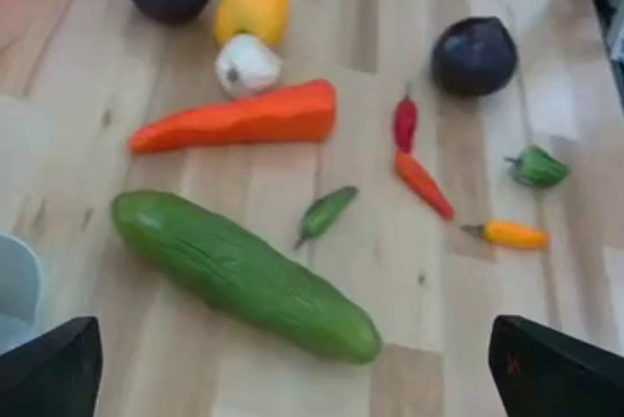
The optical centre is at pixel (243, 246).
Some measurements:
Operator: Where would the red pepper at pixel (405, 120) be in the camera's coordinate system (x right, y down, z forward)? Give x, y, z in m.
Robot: [0.120, -0.094, 0.424]
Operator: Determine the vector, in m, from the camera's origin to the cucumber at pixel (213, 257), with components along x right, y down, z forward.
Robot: [-0.016, 0.006, 0.305]
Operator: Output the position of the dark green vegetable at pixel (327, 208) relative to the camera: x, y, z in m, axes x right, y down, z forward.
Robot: [0.054, -0.025, 0.368]
